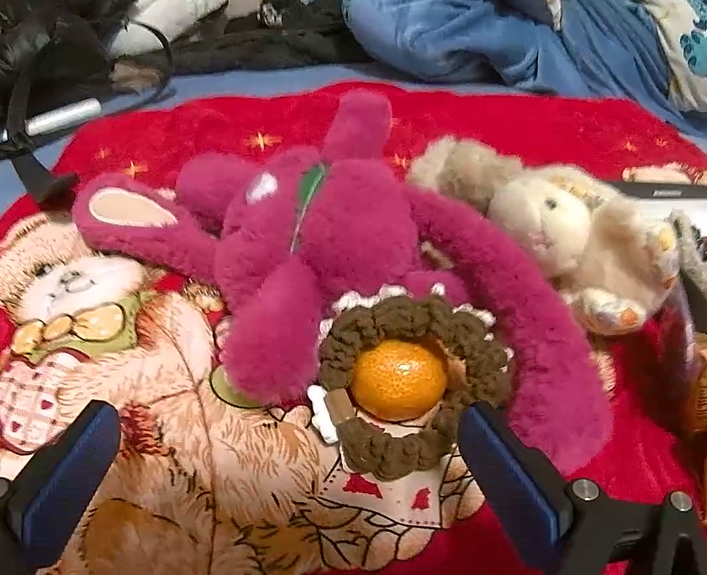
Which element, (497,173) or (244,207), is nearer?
(244,207)

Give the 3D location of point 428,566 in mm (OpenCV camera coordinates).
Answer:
(28, 89, 106)

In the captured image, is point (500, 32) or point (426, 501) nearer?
point (426, 501)

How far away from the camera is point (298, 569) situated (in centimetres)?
10.2

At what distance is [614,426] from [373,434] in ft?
0.39

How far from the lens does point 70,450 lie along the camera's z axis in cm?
7.1

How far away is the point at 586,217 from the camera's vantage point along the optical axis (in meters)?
0.17

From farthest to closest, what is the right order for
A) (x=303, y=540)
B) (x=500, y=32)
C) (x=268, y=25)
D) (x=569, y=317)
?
(x=268, y=25), (x=500, y=32), (x=569, y=317), (x=303, y=540)

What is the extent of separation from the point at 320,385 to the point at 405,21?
0.59 meters

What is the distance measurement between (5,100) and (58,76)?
0.10 m

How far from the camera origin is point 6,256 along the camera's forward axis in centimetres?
20.0

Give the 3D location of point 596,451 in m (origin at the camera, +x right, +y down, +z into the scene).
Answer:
(0.091, 0.058, 0.118)

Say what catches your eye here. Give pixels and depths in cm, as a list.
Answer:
- magenta plush rabbit [321, 242]: 15.2 cm
- red teddy-bear blanket [170, 491]: 11.6 cm
- brown crocheted scrunchie [409, 445]: 12.9 cm

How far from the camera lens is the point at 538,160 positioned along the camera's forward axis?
357 millimetres

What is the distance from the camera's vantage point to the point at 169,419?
0.14 metres

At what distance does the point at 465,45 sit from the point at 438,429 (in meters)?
0.61

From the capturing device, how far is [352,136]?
186mm

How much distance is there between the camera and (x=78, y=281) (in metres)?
0.19
